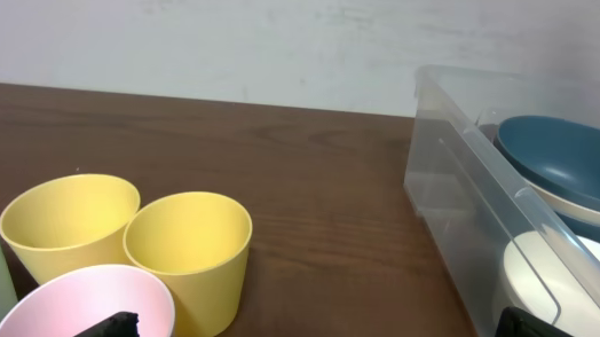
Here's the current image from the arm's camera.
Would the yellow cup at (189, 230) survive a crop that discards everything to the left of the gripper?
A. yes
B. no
B
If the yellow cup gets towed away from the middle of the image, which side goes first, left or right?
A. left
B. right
A
